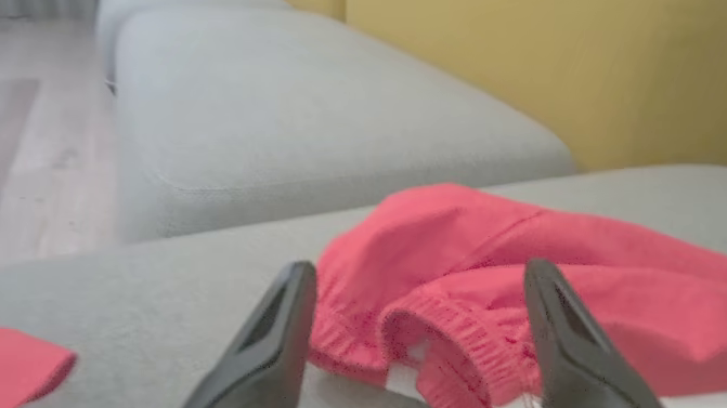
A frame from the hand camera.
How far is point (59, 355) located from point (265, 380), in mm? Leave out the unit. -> 128
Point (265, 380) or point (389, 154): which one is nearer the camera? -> point (265, 380)
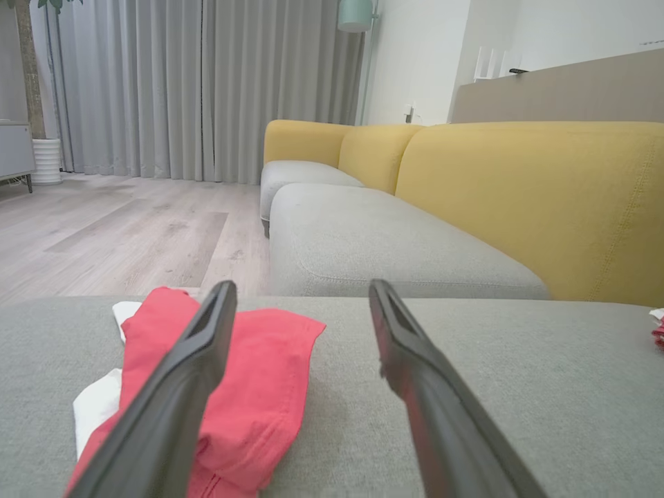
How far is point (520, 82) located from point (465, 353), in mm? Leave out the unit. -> 1440
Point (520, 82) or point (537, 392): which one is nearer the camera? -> point (537, 392)
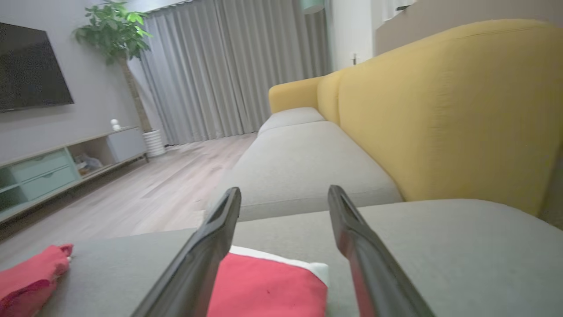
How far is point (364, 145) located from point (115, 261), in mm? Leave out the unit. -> 871
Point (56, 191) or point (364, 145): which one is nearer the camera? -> point (364, 145)
